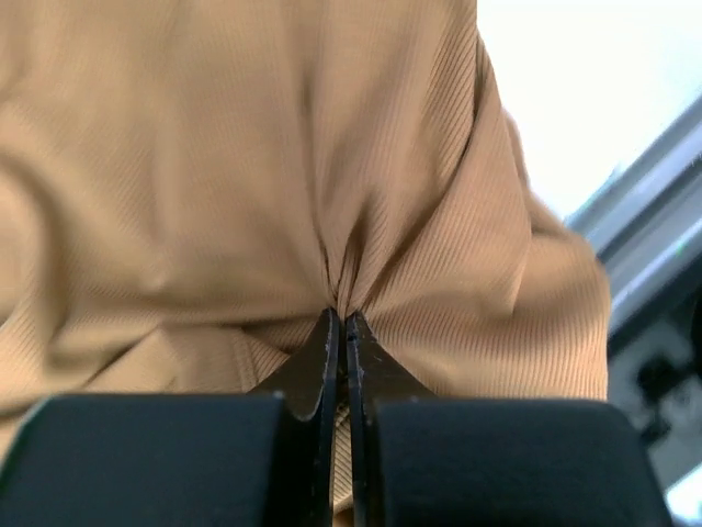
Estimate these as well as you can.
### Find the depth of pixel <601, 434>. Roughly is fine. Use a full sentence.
The distance from the camera to pixel <601, 434> is 0.03 m.

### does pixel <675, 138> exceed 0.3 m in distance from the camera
No

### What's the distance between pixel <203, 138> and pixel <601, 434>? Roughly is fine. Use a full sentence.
The Euclidean distance from pixel <203, 138> to pixel <601, 434> measures 0.13 m.

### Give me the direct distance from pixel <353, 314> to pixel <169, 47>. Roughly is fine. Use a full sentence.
Going straight from pixel <353, 314> to pixel <169, 47> covers 0.10 m.

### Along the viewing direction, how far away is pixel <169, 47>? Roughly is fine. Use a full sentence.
The camera depth at pixel <169, 47> is 0.13 m.

